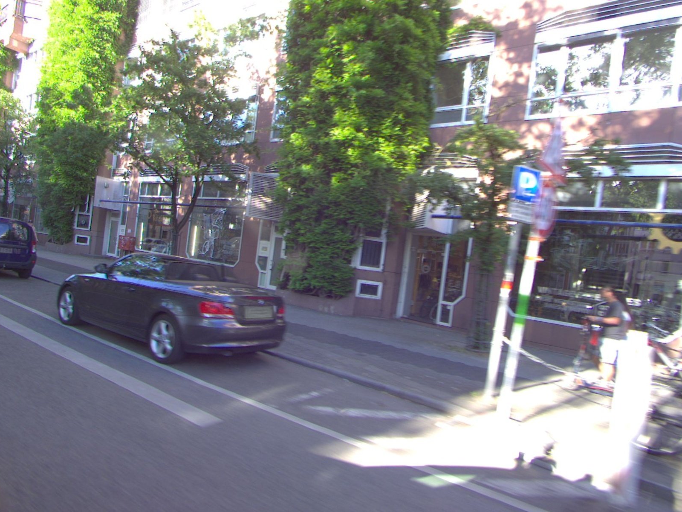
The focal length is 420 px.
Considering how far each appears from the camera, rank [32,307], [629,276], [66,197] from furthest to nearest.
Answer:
[66,197]
[629,276]
[32,307]

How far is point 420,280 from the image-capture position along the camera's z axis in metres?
14.1

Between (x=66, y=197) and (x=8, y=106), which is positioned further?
(x=8, y=106)

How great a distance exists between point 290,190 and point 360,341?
723cm

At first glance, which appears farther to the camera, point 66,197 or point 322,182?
point 66,197

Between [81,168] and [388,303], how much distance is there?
20.5 m

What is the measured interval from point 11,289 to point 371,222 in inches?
357

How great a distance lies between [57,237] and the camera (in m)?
24.8

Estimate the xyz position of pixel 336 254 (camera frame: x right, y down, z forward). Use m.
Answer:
(-0.11, -0.05, 12.73)

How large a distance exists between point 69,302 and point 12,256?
6431 mm

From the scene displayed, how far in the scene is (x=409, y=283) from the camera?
44.7 feet

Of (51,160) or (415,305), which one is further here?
(51,160)

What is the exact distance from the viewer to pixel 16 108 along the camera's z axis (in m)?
29.1

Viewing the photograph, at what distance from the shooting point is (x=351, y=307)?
12643 millimetres

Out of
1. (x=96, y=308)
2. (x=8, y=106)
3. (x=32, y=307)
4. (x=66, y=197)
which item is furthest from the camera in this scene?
(x=8, y=106)

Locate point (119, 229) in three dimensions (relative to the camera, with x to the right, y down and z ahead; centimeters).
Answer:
(-1279, -145, 2447)

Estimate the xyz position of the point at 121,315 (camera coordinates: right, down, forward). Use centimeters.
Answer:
(-310, 81, 595)

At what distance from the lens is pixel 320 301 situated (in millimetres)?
12930

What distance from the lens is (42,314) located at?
24.4ft

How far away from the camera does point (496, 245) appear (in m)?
8.39

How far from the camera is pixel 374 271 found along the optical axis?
12.7 metres

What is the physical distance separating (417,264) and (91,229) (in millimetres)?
20246

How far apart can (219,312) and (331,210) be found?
7.50m
